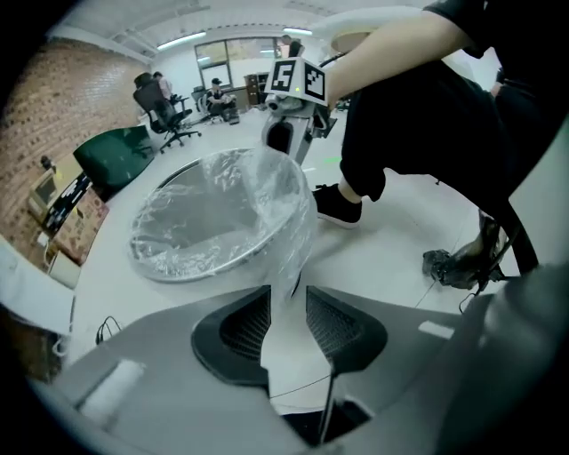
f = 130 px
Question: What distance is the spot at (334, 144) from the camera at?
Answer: About 1.06 m

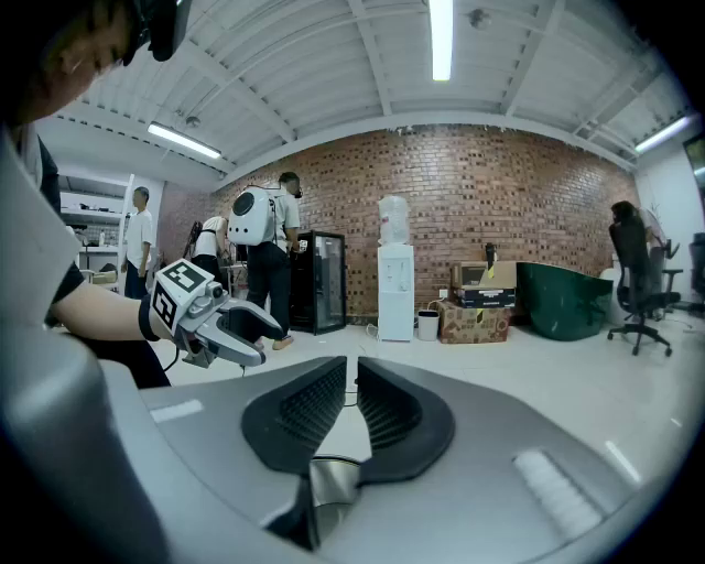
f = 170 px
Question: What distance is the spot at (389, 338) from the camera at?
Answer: About 1.43 m

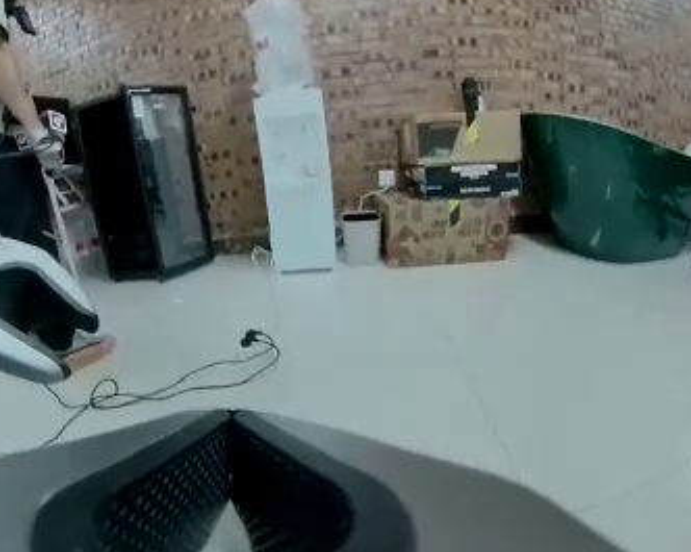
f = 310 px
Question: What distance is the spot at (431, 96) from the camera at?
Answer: About 1.72 m

